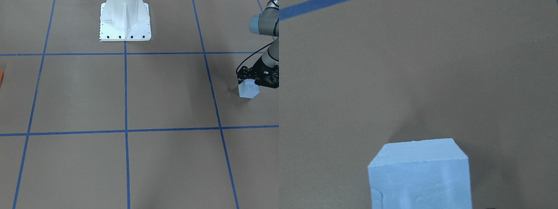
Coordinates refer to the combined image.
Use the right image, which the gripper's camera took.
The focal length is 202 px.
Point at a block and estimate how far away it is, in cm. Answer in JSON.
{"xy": [420, 174], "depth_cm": 12.0}
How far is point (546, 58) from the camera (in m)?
0.174
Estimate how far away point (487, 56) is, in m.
0.176
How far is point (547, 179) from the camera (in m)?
0.177
